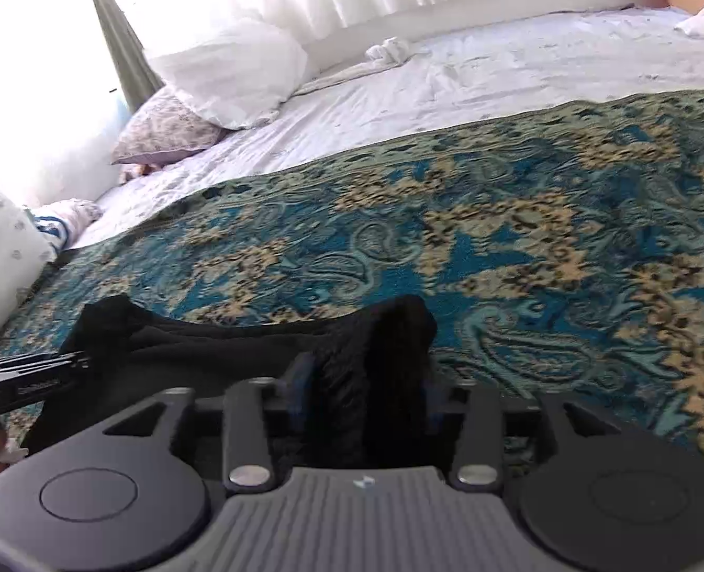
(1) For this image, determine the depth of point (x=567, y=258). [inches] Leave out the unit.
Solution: 7.9
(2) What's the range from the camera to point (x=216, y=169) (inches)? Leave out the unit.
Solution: 28.1
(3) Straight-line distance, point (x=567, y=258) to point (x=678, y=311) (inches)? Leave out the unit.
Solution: 3.0
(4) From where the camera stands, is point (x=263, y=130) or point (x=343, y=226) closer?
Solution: point (x=343, y=226)
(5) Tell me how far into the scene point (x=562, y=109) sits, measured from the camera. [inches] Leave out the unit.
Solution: 14.2
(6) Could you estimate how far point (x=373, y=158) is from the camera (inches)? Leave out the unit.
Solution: 16.6
